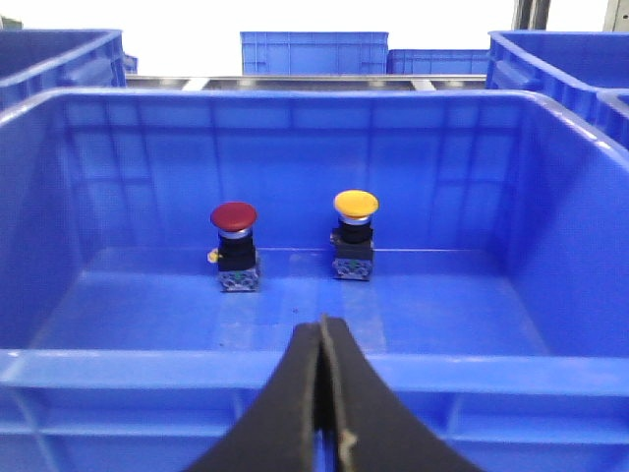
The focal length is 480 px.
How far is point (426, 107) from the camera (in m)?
0.401
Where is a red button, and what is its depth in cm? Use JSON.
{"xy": [234, 217], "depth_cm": 39.1}
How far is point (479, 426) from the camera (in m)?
0.155
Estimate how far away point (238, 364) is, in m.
0.147
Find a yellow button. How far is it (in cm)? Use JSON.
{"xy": [354, 206], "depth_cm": 40.1}
